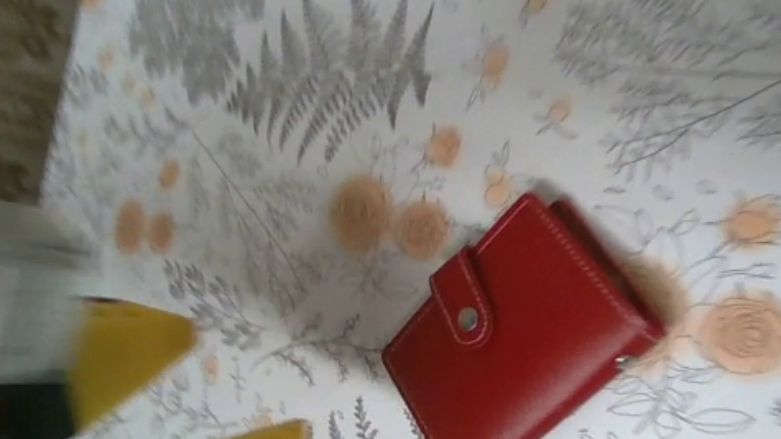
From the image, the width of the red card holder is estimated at 0.107m.
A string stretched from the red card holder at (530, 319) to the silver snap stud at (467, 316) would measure 0.028m.
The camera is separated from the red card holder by 0.248m.
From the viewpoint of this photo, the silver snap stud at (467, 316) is 0.262m away.
